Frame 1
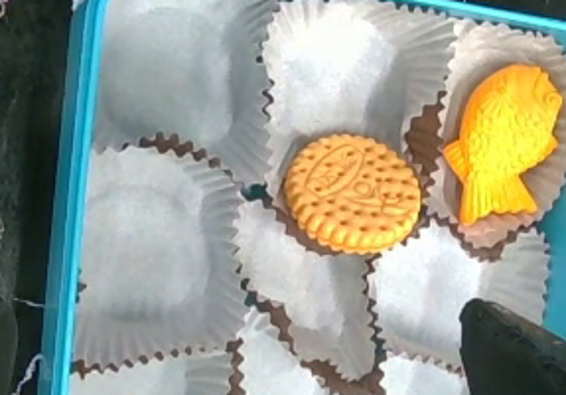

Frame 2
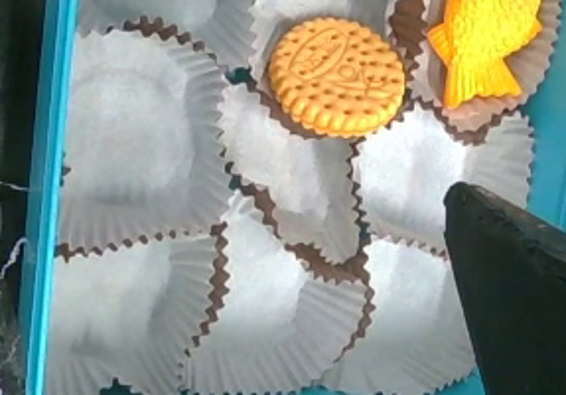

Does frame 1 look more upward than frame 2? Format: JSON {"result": "yes"}
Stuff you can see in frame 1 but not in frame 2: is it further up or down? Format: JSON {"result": "up"}
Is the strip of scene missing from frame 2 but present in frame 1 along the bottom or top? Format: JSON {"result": "top"}
